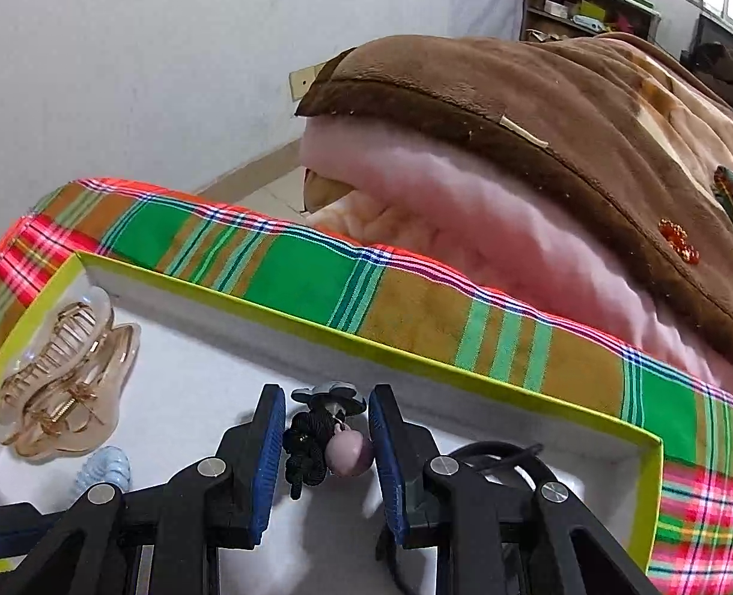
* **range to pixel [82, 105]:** 52 centimetres.
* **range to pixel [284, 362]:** 14 centimetres.
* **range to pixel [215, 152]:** 85 centimetres.
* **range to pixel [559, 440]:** 11 centimetres.
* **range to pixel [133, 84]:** 58 centimetres.
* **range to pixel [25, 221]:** 22 centimetres.
